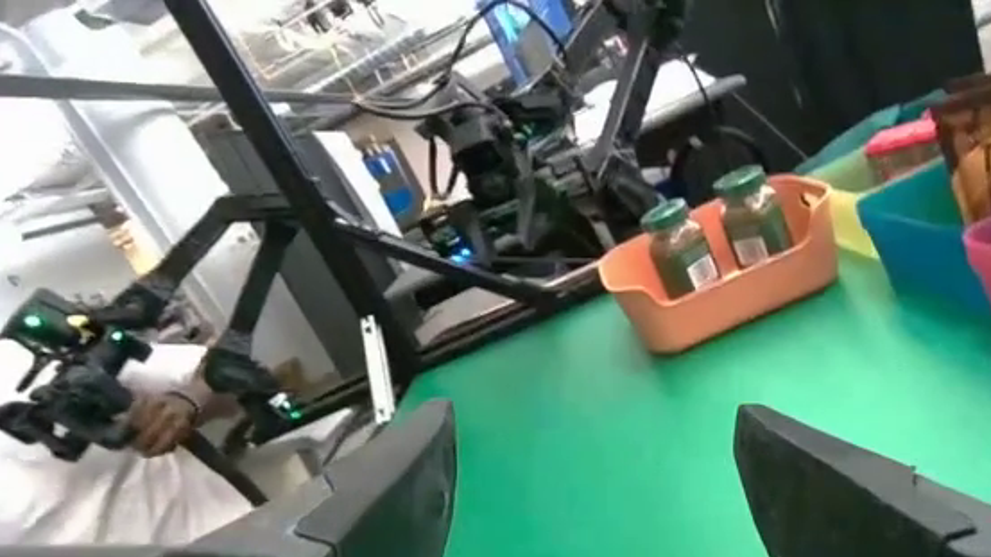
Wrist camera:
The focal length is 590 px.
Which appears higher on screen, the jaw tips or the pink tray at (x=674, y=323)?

the pink tray at (x=674, y=323)

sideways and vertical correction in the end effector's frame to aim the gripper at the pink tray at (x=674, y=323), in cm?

right by 9.8 centimetres; down by 12.1 centimetres

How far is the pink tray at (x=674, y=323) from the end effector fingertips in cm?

41.1 centimetres

